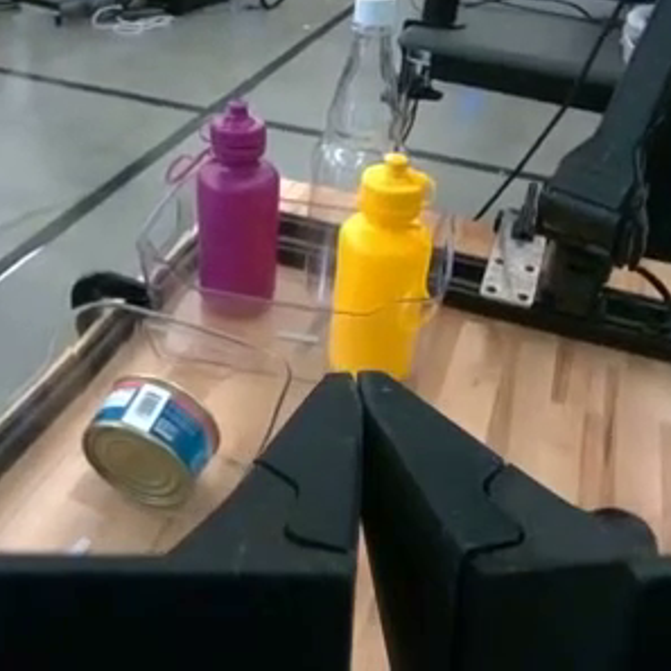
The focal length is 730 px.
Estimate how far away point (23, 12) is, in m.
4.435
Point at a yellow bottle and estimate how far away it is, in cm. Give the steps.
Pixel: (382, 254)
Edges: (338, 259), (427, 269)
Size in pixels = sqrt((427 - 338)^2 + (269 - 259)^2) = 90 px
Actual size: about 6.8 cm
Depth = focal length * actual size / size in pixels = 730 * 6.8 / 90 = 55.2 cm
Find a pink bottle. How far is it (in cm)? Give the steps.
Pixel: (236, 181)
Edges: (238, 100), (238, 312)
Size in pixels = 312 - 100 = 212 px
Actual size: about 19.1 cm
Depth = focal length * actual size / size in pixels = 730 * 19.1 / 212 = 65.8 cm
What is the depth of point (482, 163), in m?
2.979
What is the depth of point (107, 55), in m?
3.896
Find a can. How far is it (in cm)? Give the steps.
Pixel: (152, 434)
Edges: (101, 409), (201, 470)
Size in pixels = sqrt((201 - 101)^2 + (470 - 409)^2) = 117 px
Actual size: about 7.5 cm
Depth = focal length * actual size / size in pixels = 730 * 7.5 / 117 = 46.8 cm
